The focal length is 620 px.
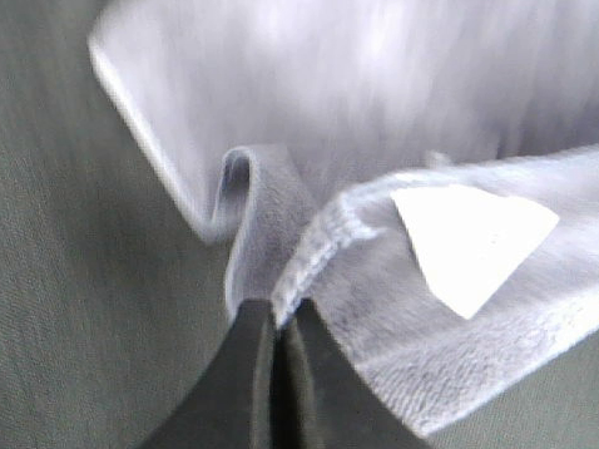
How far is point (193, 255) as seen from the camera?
30.1 cm

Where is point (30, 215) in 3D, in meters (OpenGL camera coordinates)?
(-0.125, 0.004, -0.285)

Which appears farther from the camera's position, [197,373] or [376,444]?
[197,373]

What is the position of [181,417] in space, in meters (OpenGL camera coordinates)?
(-0.015, -0.024, -0.079)

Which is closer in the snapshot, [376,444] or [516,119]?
[376,444]

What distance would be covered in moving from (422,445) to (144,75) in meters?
0.25

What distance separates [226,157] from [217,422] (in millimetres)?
224

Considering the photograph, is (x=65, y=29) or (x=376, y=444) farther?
(x=65, y=29)

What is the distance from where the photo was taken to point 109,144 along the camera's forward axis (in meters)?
0.29

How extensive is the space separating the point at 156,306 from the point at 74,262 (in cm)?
4.3

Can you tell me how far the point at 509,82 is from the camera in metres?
0.32

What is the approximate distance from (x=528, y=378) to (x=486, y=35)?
179 millimetres

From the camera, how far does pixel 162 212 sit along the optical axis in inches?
11.73

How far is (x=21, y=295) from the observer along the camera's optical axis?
11.21 inches

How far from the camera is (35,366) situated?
286mm

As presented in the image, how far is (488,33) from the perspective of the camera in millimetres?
317

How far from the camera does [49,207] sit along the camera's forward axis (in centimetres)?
28.7

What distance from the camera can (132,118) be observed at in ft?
0.96

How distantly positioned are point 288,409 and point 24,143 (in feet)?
0.77

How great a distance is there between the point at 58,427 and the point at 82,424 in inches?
0.41

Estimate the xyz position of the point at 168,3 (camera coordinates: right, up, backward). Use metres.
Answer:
(-0.064, 0.108, -0.294)
